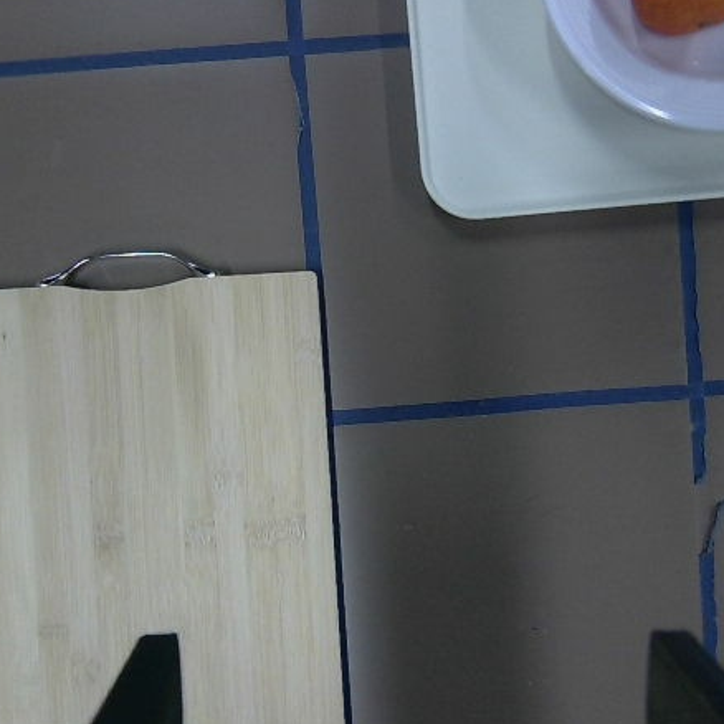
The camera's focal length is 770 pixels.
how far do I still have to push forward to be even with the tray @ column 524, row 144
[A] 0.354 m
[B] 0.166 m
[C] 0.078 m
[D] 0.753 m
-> A
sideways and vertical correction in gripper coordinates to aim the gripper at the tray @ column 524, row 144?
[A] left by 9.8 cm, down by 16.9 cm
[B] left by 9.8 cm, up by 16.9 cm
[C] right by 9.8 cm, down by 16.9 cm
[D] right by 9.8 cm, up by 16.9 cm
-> D
